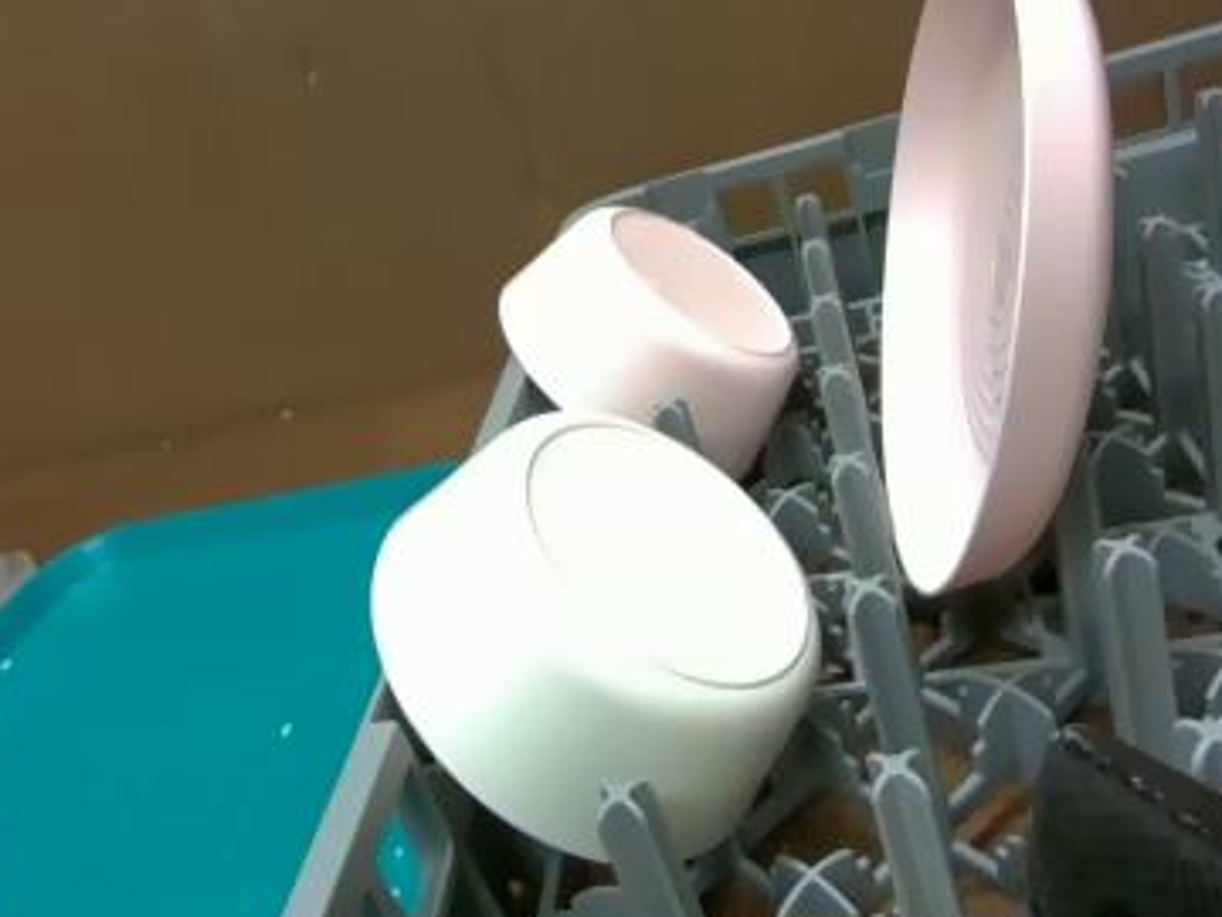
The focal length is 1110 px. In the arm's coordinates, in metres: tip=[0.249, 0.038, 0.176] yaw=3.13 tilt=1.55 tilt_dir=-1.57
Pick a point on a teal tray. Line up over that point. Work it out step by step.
Teal tray: at (154, 694)
Going straight down, the gripper lands: below the picture
Offset right in the picture ≈ -0.228 m
Offset up in the picture ≈ 0.296 m
Picture right, in the arm's axes = (cos(yaw), sin(yaw)) = (cos(3.13), sin(3.13)) = (-1.000, 0.012)
Picture up, in the arm's axes = (-sin(yaw), cos(yaw)) = (-0.012, -1.000)
Move = offset right × picture right + offset up × picture up = -0.228 × (-1.000, 0.012) + 0.296 × (-0.012, -1.000) = (0.224, -0.299) m
Target = tip + move = (0.249, 0.038) + (0.224, -0.299) = (0.473, -0.261) m
Length of the move = √(0.224² + (-0.299)²) = 0.374 m
Already lined up (within 0.02 m)? 0.374 ≥ 0.02, so no
